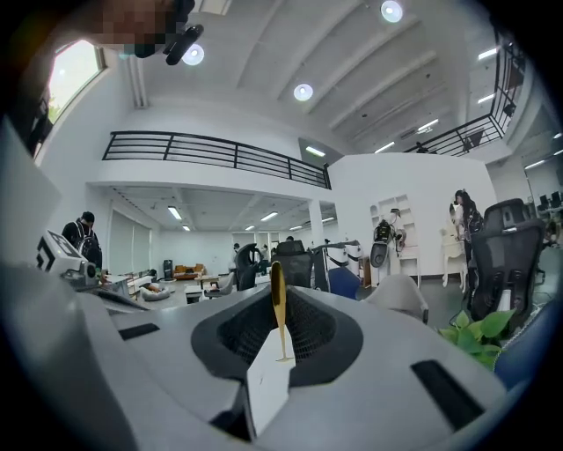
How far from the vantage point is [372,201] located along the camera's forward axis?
286.7 cm

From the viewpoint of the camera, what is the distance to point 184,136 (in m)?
2.244

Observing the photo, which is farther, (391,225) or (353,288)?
(391,225)

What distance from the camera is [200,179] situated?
7.128 ft

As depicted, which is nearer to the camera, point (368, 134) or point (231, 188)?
point (231, 188)

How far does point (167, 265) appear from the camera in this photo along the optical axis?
5302 mm

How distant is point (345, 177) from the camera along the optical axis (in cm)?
361.6

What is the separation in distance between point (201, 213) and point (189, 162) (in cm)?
259.9

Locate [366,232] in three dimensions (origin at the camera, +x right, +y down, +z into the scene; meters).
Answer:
(2.071, 0.239, 2.952)

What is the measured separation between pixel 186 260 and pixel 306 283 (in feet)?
22.488

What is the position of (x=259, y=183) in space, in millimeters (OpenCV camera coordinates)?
(-496, -853, 2775)

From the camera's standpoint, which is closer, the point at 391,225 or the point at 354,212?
the point at 391,225

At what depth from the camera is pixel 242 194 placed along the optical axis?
3.196 meters

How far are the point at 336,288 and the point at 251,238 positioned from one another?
661.6 cm

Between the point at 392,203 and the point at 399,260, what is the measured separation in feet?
4.048

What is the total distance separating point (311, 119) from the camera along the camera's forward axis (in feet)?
14.726

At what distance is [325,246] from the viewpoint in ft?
8.766
